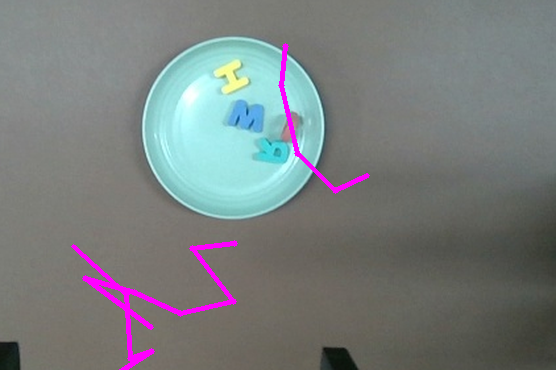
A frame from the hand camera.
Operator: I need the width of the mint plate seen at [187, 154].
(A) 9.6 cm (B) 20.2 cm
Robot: (B)
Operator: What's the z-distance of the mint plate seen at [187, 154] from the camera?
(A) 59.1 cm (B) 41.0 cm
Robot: (A)
